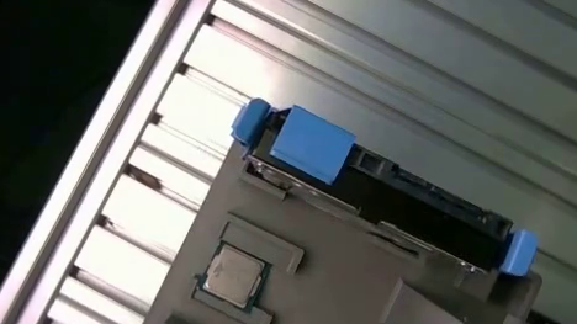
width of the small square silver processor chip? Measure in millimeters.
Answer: 34 millimeters
